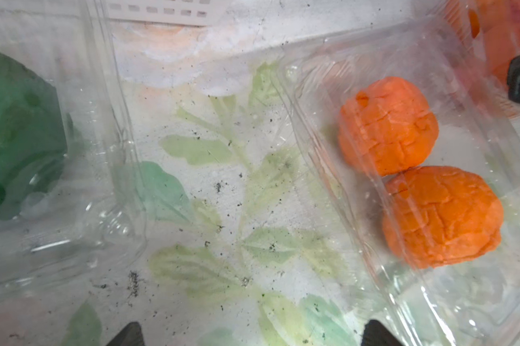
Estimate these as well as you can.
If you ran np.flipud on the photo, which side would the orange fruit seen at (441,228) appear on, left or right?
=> Right.
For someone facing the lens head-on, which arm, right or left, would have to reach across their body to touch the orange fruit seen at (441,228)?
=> Right.
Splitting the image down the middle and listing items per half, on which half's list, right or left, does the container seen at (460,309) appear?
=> Right.
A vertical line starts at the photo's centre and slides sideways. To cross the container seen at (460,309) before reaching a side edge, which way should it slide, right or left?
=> Right.
